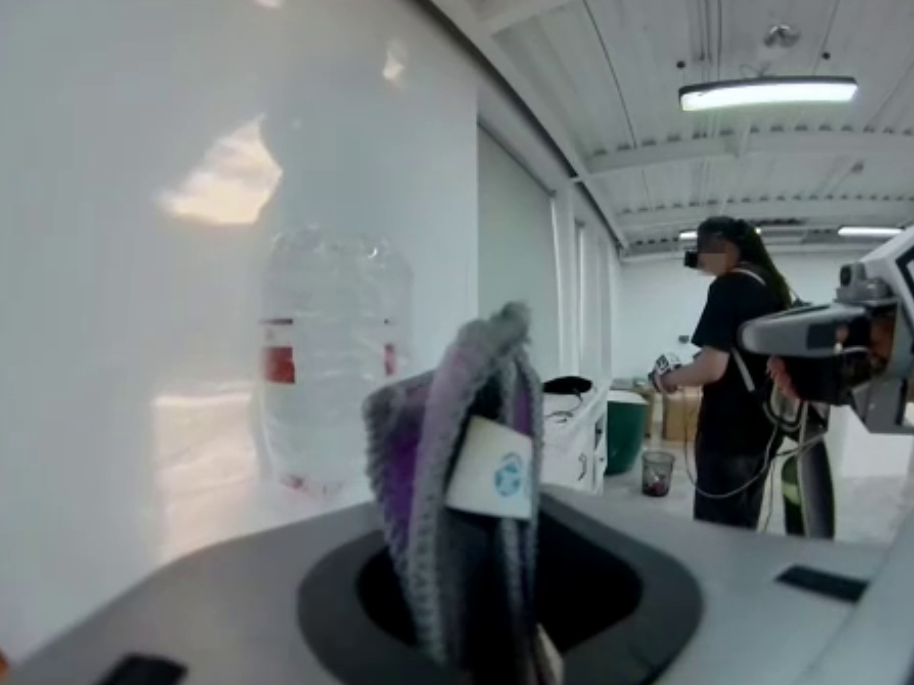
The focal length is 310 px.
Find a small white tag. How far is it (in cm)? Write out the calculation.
Position in the image: (499, 471)
Opposite edges: (487, 515), (508, 428)
Size in pixels = √((508 - 487)² + (515 - 428)²) = 89 px
True size ≈ 2.2 cm
Depth = focal length × true size / size in pixels = 310 × 2.2 / 89 = 7.7 cm
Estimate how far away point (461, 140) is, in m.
1.308
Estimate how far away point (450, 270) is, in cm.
125.0
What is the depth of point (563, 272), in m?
2.734
